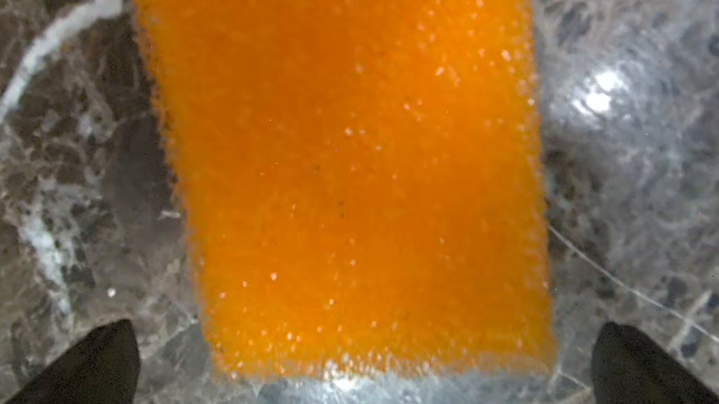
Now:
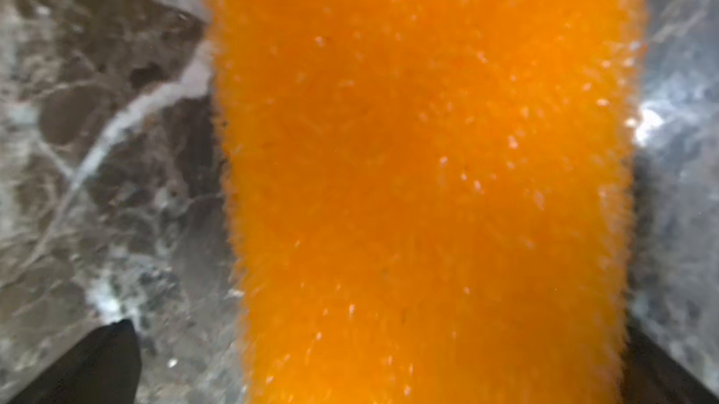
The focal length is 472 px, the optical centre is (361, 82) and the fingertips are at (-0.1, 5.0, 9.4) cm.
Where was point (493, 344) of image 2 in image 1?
[427, 223]
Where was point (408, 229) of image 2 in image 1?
[335, 123]
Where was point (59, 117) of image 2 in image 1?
out of view
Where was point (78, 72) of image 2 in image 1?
out of view
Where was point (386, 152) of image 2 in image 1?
[305, 50]
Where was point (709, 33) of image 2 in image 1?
out of view
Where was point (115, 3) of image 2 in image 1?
out of view
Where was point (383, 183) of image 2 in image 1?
[306, 82]
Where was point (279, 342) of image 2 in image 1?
[227, 257]
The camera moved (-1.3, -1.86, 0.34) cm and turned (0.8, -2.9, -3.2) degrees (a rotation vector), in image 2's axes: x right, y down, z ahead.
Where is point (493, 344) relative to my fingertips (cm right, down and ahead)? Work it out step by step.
Match in image 1: (427, 223)
Lens distortion: small
Without the rotation = (427, 223) rotated by (-0.8, 2.9, 3.2) degrees = (444, 236)
Shift in y = 236 - 344 = -108 px
Pixels from centre = 236 - 82 = 154 px
Depth = (focal length * move down - pixels from centre * move ahead) / shift = (472 * (-1.86) - 154 * 0.34) / (-108) = (-877.92 - 52.36) / (-108) = -930.28 / (-108) = 8.6 cm
Right of the camera: about 2.4 cm
Down from the camera: about 4.5 cm
From the fingertips = (right, down, depth) - fingertips = (2.4, 4.5, 8.6) - (-0.1, 5.0, 9.4) = (2.5, -0.5, -0.8) cm
Between the fingers? maybe
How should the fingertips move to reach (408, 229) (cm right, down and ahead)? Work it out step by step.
Match in image 1: (335, 123)
Lens distortion: small
Without the rotation = (335, 123) rotated by (-0.8, 2.9, 3.2) degrees = (356, 129)
Shift in y = 129 - 229 = -100 px
Pixels from centre = 129 - 82 = 47 px
Depth = (focal length * move down - pixels from centre * move ahead) / shift = (472 * (-1.86) - 47 * 0.34) / (-100) = (-877.92 - 15.98) / (-100) = -893.9 / (-100) = 8.9 cm
Right of the camera: about 0.9 cm
Down from the camera: about 2.6 cm
From the fingertips = (right, down, depth) - fingertips = (0.9, 2.6, 8.9) - (-0.1, 5.0, 9.4) = (1.0, -2.4, -0.5) cm
Between the fingers? no
